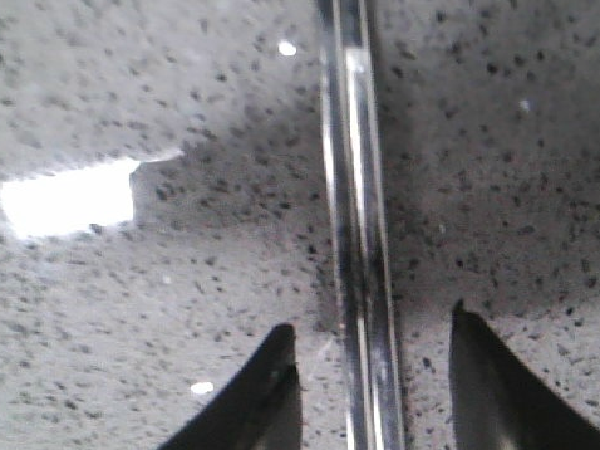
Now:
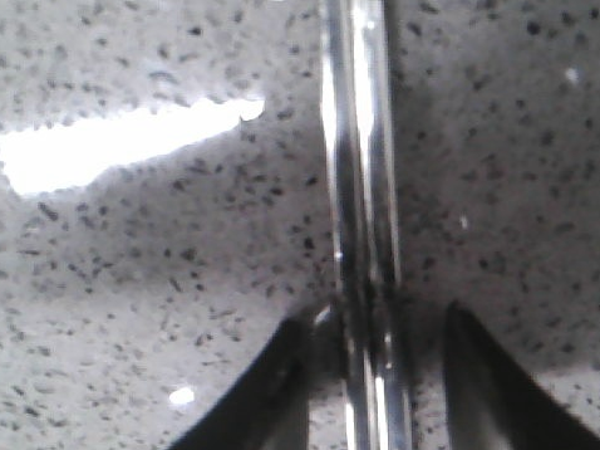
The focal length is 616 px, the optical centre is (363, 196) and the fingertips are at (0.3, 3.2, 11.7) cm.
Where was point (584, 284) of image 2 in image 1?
[546, 279]
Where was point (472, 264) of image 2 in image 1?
[450, 264]
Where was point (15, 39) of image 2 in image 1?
[76, 88]
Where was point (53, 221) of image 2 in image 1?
[98, 236]
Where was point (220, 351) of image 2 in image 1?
[236, 345]
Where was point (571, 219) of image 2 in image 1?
[531, 223]
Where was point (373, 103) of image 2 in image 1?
[364, 131]
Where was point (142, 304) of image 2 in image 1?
[170, 305]
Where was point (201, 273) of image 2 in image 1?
[221, 277]
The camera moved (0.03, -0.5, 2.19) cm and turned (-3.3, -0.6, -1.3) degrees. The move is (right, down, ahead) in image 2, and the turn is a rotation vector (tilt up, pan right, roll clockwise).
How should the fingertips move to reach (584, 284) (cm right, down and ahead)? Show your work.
Same point in image 1: (546, 279)
Lens distortion: small
Without the rotation = (546, 279) rotated by (3.3, 0.6, 1.3) degrees = (550, 248)
Shift in y = 248 − 284 = -36 px
Pixels from centre = 248 − 196 = 52 px
Depth = (focal length × move down − pixels from centre × move ahead) ÷ shift = (616 × (-0.5) − 52 × 2.19) ÷ (-36) = (-308 − 113.88) ÷ (-36) = -421.88 ÷ (-36) = 11.7 cm
Right of the camera = (x − centre x) × depth ÷ focal length = (584 − 363) × 11.7 ÷ 616 = 4.2 cm
Down from the camera = (y − centre y) × depth ÷ focal length = (284 − 196) × 11.7 ÷ 616 = 1.7 cm
Offset = (right, down, depth) − fingertips = (4.2, 1.7, 11.7) − (0.3, 3.2, 11.7) = (3.9, -1.5, 0.0) cm
If I closed now, would that point be between the fingertips? maybe
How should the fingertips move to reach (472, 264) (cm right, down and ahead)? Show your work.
Same point in image 1: (450, 264)
Lens distortion: small
Without the rotation = (450, 264) rotated by (3.3, 0.6, 1.3) degrees = (455, 230)
Shift in y = 230 − 264 = -34 px
Pixels from centre = 230 − 196 = 34 px
Depth = (focal length × move down − pixels from centre × move ahead) ÷ shift = (616 × (-0.5) − 34 × 2.19) ÷ (-34) = (-308 − 74.46) ÷ (-34) = -382.46 ÷ (-34) = 11.2 cm
Right of the camera = (x − centre x) × depth ÷ focal length = (472 − 363) × 11.2 ÷ 616 = 2.0 cm
Down from the camera = (y − centre y) × depth ÷ focal length = (264 − 196) × 11.2 ÷ 616 = 1.2 cm
Offset = (right, down, depth) − fingertips = (2.0, 1.2, 11.2) − (0.3, 3.2, 11.7) = (1.7, -2.0, -0.5) cm
If I closed now, would that point be between the fingertips? no
